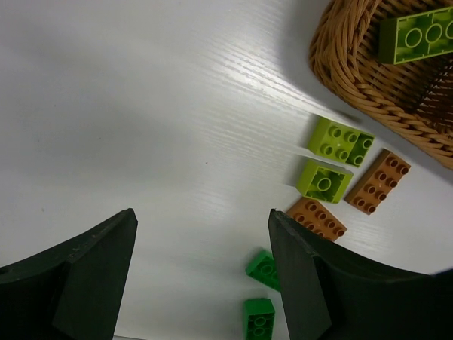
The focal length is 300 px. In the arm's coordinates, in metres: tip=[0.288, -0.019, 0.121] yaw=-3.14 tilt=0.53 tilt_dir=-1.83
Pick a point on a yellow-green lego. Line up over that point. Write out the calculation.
Yellow-green lego: pixel (322, 182)
Spot straight below the gripper: (186, 153)
Offset right in the picture ≈ 0.125 m
Offset up in the picture ≈ -0.029 m
Picture right, in the arm's axes = (cos(yaw), sin(yaw)) = (cos(-3.14), sin(-3.14)) = (-1.000, -0.002)
Picture up, in the arm's axes = (-sin(yaw), cos(yaw)) = (0.002, -1.000)
Move = offset right × picture right + offset up × picture up = 0.125 × (-1.000, -0.002) + (-0.029) × (0.002, -1.000) = (-0.125, 0.029) m
Target = tip + move = (0.288, -0.019) + (-0.125, 0.029) = (0.163, 0.010) m
Distance to move = √((-0.125)² + 0.029²) = 0.128 m
Lined up to begin with (within 0.02 m)? 0.128 ≥ 0.02, so no
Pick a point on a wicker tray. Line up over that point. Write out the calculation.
Wicker tray: pixel (391, 105)
Spot straight below the gripper: (186, 153)
Offset right in the picture ≈ 0.141 m
Offset up in the picture ≈ 0.046 m
Picture right, in the arm's axes = (cos(yaw), sin(yaw)) = (cos(-3.14), sin(-3.14)) = (-1.000, -0.002)
Picture up, in the arm's axes = (-sin(yaw), cos(yaw)) = (0.002, -1.000)
Move = offset right × picture right + offset up × picture up = 0.141 × (-1.000, -0.002) + 0.046 × (0.002, -1.000) = (-0.141, -0.046) m
Target = tip + move = (0.288, -0.019) + (-0.141, -0.046) = (0.147, -0.065) m
Distance to move = √((-0.141)² + (-0.046)²) = 0.148 m
Lined up to begin with (within 0.02 m)? 0.148 ≥ 0.02, so no
